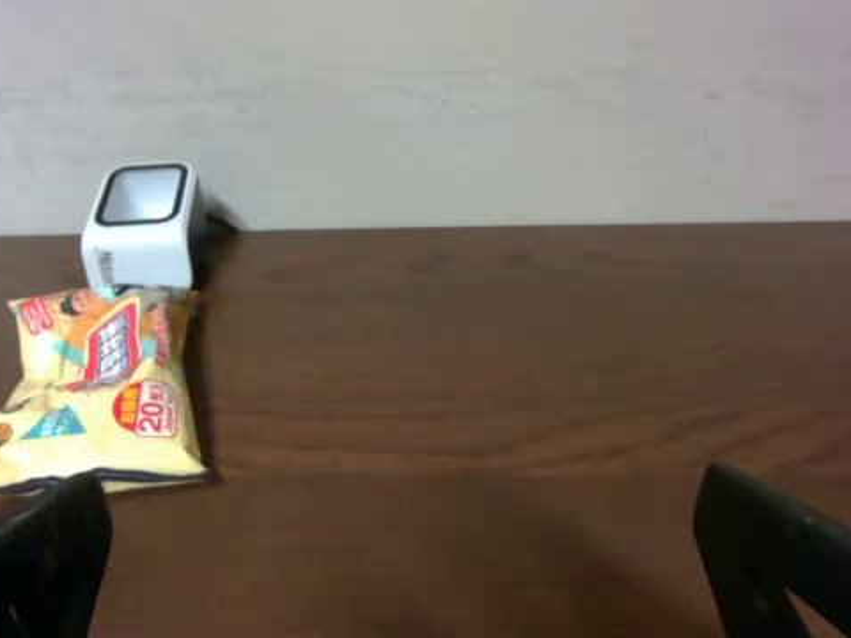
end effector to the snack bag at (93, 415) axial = 7.0 inches.
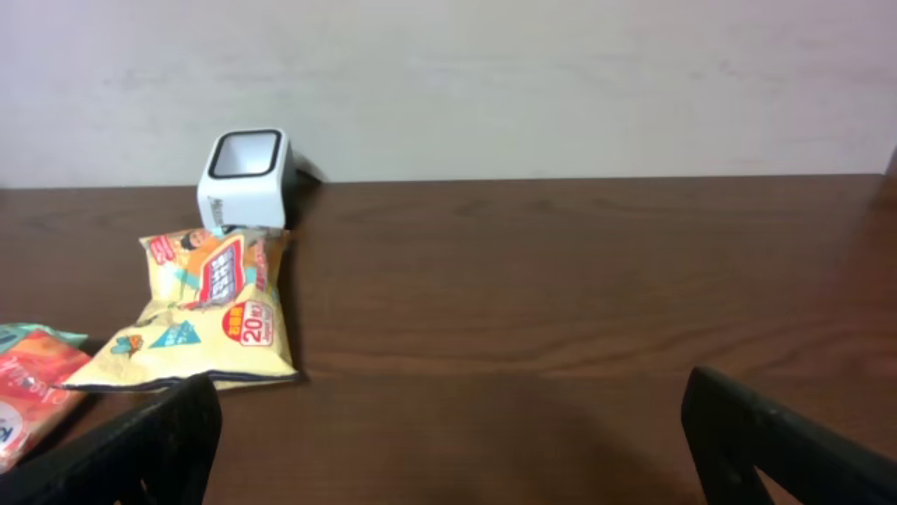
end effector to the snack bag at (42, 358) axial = 6.2 inches.
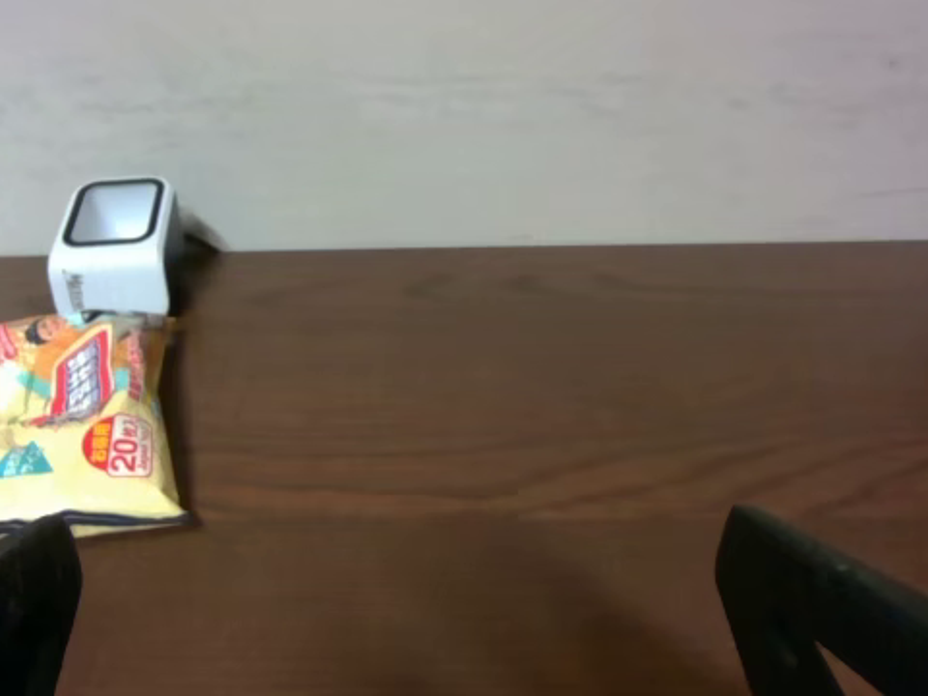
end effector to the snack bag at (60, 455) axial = 7.0 inches.
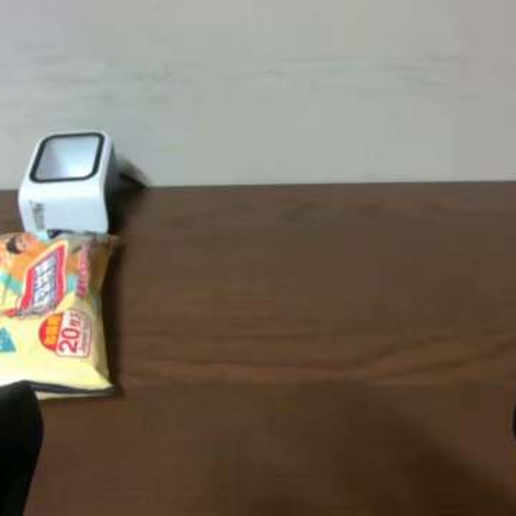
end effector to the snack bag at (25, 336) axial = 7.0 inches.
